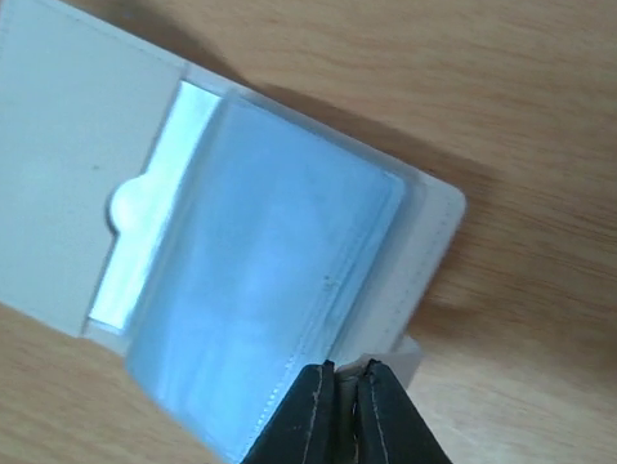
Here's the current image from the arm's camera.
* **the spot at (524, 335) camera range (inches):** 5
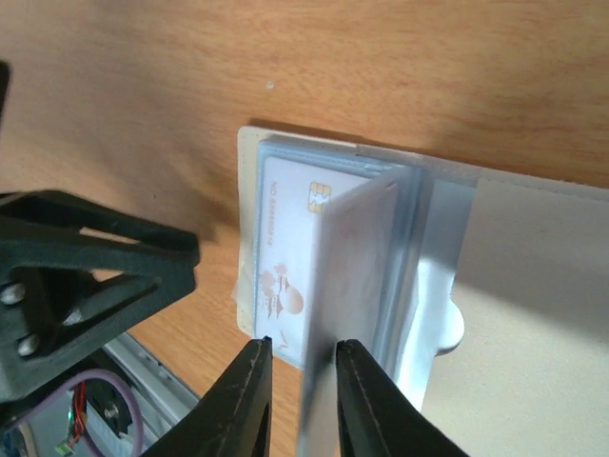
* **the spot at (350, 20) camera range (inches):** 5
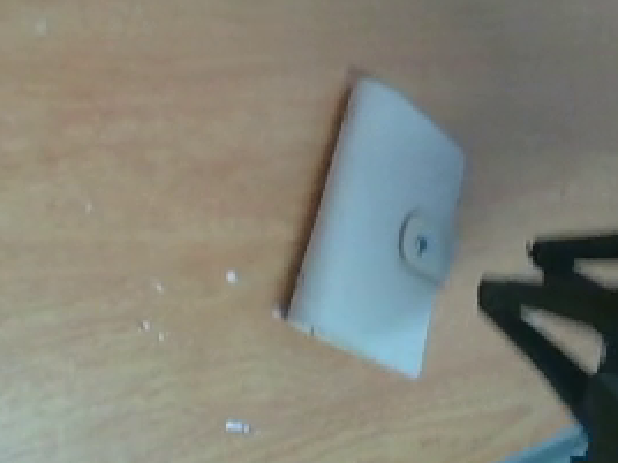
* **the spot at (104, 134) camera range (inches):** 12
